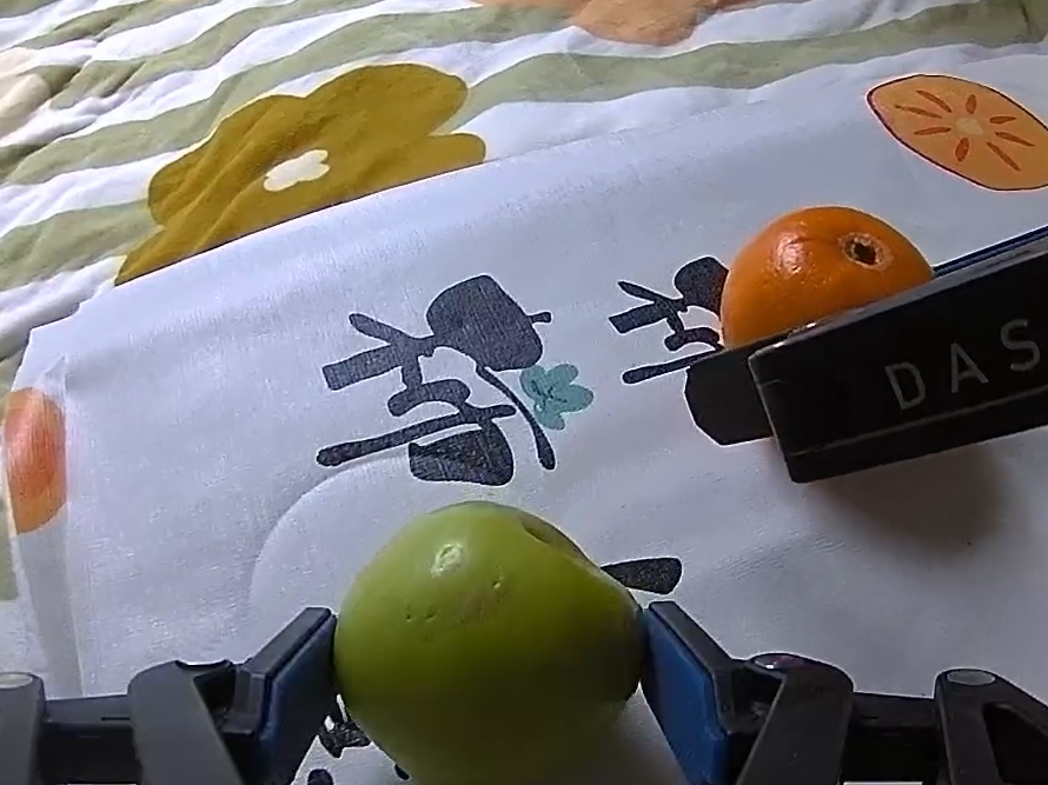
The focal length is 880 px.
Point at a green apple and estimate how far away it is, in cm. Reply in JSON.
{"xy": [490, 653], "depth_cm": 12.4}
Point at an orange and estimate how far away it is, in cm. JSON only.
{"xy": [816, 260], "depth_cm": 18.8}
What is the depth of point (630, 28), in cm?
70.5
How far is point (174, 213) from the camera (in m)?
0.601
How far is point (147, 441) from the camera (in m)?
0.220
